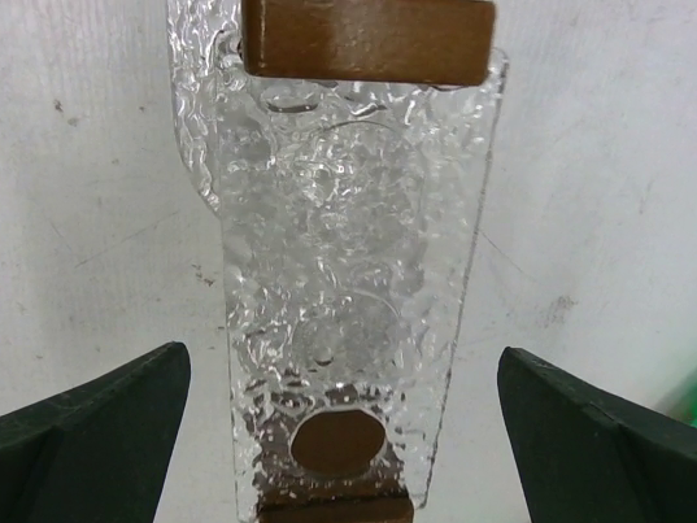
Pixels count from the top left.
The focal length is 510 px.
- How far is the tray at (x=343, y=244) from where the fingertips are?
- 1.3 inches
